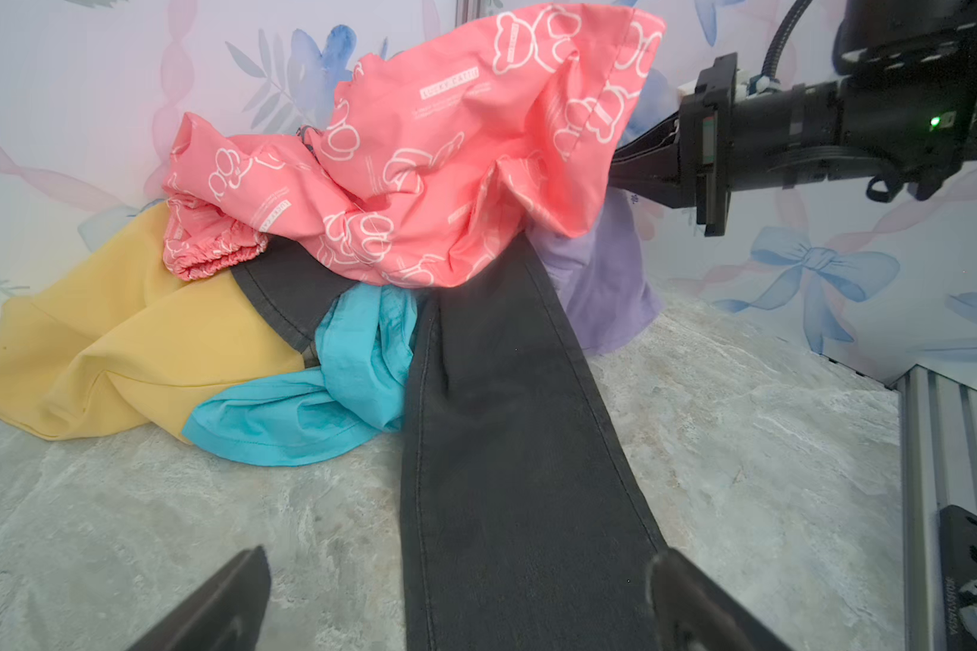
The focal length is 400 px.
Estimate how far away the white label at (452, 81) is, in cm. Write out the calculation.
Physical size ≈ 4.4 cm
Opposite edges: (421, 95), (478, 71)
Apparent size = √((478 − 421)² + (95 − 71)²) = 62 px
Distance = focal length × physical size ÷ apparent size = 400 × 4.4 ÷ 62 = 28.4 cm
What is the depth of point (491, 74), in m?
0.282
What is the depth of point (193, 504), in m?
0.311
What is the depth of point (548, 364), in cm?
35.7
